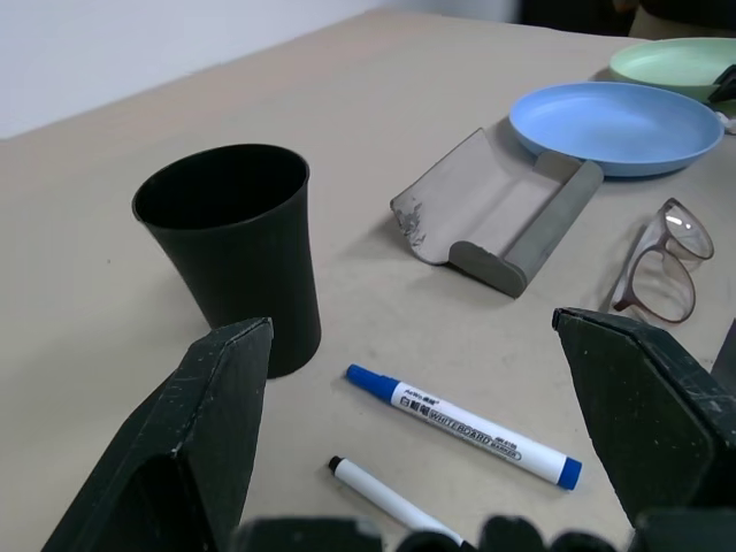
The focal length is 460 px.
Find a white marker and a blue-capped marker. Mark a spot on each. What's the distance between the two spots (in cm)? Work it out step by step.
White marker: pixel (349, 472), depth ≈ 20.8 cm
Blue-capped marker: pixel (543, 460), depth ≈ 20.2 cm
Offset across the image ≈ 8.7 cm
Depth offset = 20.8 - 20.2 = 0.6 cm
Straight-line distance = sqrt(offset across the image^2 + depth offset^2) = sqrt(8.7^2 + 0.6^2) = 8.7 cm
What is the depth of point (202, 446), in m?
0.064
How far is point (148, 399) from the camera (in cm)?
6.6
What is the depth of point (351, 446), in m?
0.229
